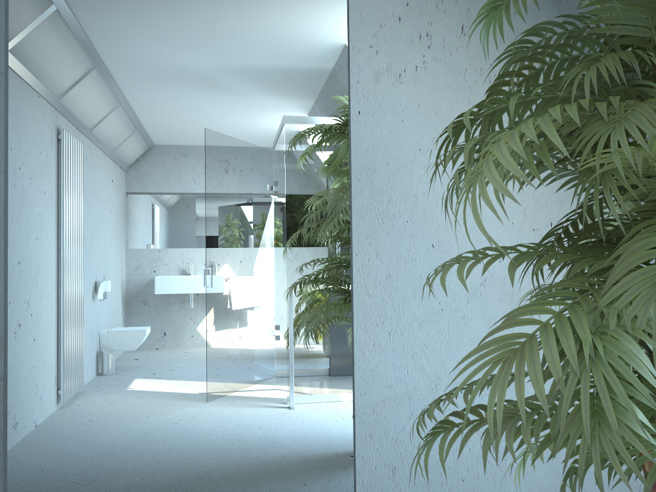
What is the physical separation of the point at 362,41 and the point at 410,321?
0.98 metres

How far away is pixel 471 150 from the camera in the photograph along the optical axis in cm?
107

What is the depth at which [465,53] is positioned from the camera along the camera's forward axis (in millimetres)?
2034

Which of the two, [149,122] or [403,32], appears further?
[403,32]

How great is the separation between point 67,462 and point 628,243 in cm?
172

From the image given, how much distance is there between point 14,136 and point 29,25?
14.0 inches

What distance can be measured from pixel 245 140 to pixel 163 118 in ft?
0.90

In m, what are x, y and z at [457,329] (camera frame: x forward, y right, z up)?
(1.99, 0.45, -0.29)

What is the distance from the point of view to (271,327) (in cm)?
190

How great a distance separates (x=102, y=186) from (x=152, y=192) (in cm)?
16

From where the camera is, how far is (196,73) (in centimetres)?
188

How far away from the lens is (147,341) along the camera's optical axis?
6.00 feet

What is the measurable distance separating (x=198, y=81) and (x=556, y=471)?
1854 mm

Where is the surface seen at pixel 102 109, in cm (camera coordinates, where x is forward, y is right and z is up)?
(183, -73, 44)

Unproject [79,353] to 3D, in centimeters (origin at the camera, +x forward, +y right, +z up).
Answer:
(179, -78, -34)

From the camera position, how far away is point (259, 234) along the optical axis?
1.90 metres

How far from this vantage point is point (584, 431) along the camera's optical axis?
0.68m

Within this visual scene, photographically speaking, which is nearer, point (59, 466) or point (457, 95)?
point (59, 466)

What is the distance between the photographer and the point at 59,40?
5.94ft

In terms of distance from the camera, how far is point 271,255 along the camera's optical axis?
1906 mm

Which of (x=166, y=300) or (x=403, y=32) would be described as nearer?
(x=166, y=300)
